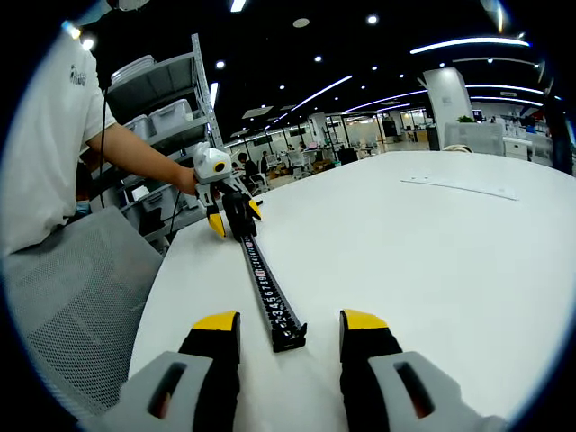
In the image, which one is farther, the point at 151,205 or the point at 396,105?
the point at 396,105

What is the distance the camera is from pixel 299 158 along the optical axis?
4920 millimetres

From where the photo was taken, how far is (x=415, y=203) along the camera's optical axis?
0.272 m

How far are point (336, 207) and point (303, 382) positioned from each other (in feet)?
1.031

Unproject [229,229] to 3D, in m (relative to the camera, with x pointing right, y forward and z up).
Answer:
(-0.141, 0.425, -0.015)

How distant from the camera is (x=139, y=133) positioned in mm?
860

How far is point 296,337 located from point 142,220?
1.327 metres

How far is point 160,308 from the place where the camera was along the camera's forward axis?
19.5 cm

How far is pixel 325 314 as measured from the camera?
14.2cm

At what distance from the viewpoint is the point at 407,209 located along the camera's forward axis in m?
0.266

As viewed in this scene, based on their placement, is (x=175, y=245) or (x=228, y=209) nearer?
(x=228, y=209)

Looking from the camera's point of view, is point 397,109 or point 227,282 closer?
point 227,282

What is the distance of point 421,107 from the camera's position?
4035mm

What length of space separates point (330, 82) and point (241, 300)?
219.48 inches

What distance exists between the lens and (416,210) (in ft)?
0.829

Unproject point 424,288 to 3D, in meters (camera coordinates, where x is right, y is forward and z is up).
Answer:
(0.113, 0.125, -0.056)

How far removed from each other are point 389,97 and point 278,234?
634.2 cm

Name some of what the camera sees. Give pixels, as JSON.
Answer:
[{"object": "grey mesh chair", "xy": [72, 289]}]
